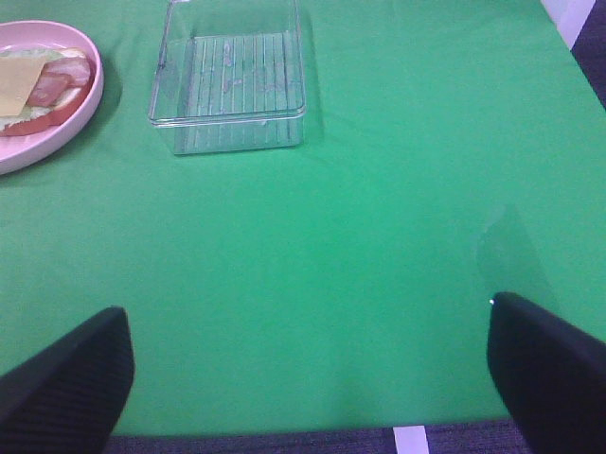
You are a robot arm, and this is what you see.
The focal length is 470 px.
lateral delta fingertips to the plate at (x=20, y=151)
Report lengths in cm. 23.3 centimeters left
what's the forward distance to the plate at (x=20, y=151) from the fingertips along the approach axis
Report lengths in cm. 29.9 centimeters
